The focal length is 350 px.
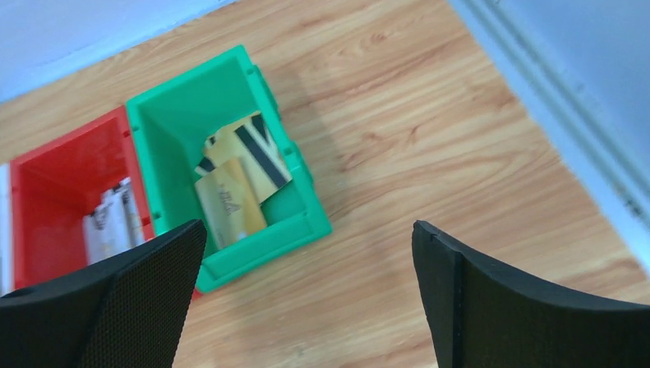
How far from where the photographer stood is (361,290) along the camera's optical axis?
29.4 centimetres

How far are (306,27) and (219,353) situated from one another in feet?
1.173

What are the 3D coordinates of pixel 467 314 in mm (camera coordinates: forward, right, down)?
(95, 39, 35)

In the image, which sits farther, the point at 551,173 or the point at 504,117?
the point at 504,117

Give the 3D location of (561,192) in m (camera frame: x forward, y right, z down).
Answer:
(0.294, 0.198, 0.007)

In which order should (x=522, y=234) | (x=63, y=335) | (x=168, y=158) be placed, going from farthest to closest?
(x=168, y=158) → (x=522, y=234) → (x=63, y=335)

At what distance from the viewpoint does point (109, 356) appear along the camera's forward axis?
0.083m

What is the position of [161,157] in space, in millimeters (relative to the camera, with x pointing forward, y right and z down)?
(310, -144, -24)

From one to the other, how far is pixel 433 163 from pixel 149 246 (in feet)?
0.875

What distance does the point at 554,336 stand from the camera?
6.0cm

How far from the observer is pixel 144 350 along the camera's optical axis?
0.326 ft

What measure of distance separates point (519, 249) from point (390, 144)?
142mm

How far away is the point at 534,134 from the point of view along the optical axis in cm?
31.8

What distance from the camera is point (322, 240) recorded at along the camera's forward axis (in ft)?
1.038

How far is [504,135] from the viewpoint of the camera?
1.058 ft

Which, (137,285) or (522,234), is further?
(522,234)

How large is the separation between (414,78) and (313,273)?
220 millimetres

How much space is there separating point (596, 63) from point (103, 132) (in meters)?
0.471

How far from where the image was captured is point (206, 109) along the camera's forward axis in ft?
1.144

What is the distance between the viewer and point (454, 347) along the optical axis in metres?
0.105

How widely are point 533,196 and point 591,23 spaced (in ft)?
0.578

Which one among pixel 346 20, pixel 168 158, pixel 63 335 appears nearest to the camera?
pixel 63 335
